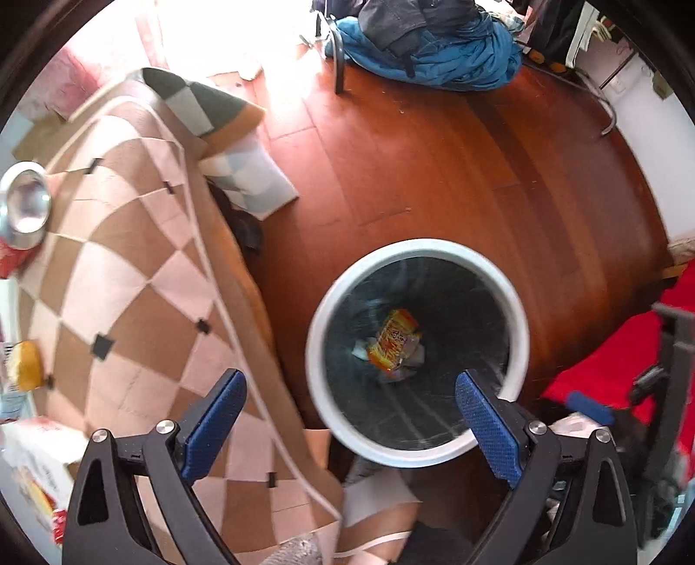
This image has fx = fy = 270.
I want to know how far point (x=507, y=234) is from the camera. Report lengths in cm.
56.4 centimeters.

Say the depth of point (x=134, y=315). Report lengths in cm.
11.0 centimeters.

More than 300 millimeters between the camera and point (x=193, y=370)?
No.

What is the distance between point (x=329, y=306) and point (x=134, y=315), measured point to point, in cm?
19.0 centimeters.

